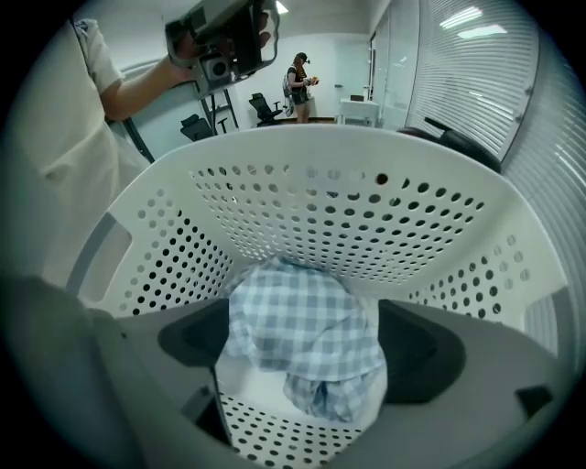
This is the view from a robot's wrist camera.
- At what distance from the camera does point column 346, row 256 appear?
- I'd estimate 161 mm.
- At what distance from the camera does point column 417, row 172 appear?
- I'd estimate 69 mm.
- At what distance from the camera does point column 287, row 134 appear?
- I'd estimate 77 mm.
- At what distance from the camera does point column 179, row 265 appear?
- I'd estimate 144 mm.
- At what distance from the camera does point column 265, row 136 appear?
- I'd estimate 81 mm.
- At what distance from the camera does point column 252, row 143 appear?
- I'd estimate 87 mm.
